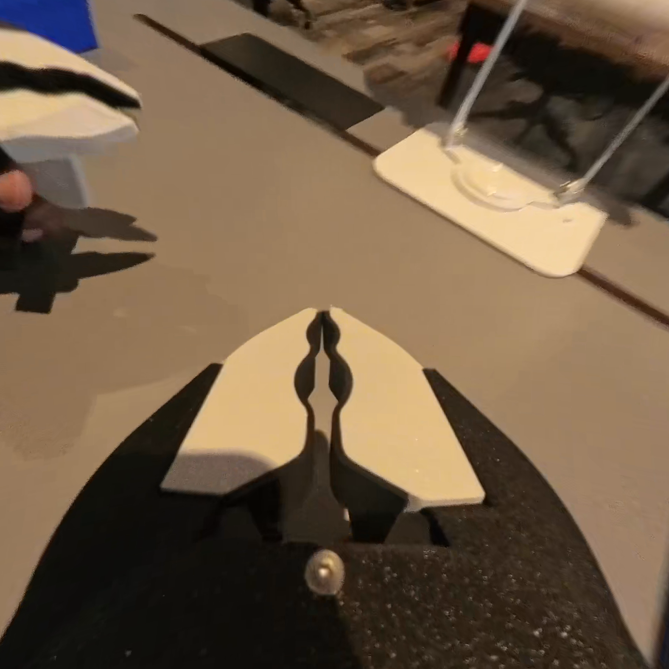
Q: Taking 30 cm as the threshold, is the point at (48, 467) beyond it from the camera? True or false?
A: false
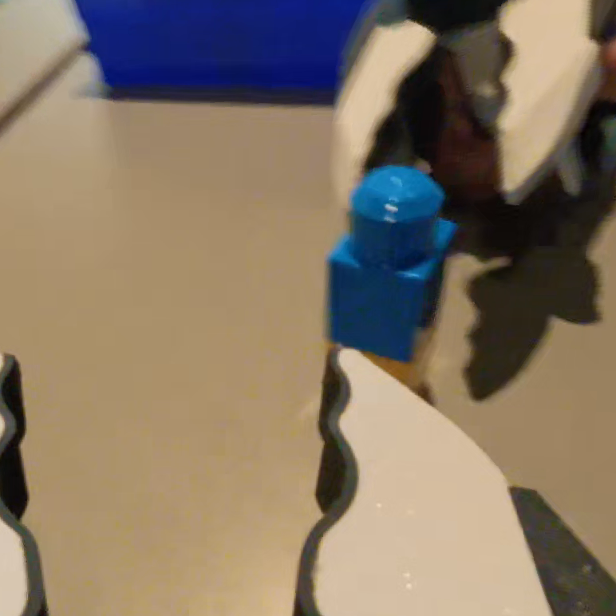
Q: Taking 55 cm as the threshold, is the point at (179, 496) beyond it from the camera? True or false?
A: false
